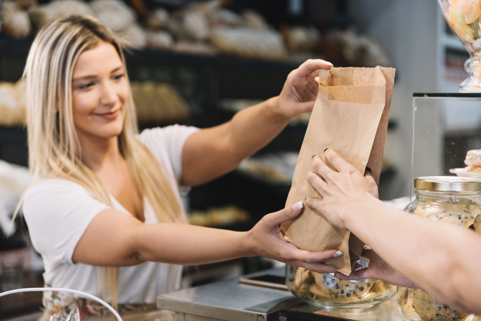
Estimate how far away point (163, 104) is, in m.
4.306
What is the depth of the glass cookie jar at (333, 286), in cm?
188.1
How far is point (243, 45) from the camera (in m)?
4.928
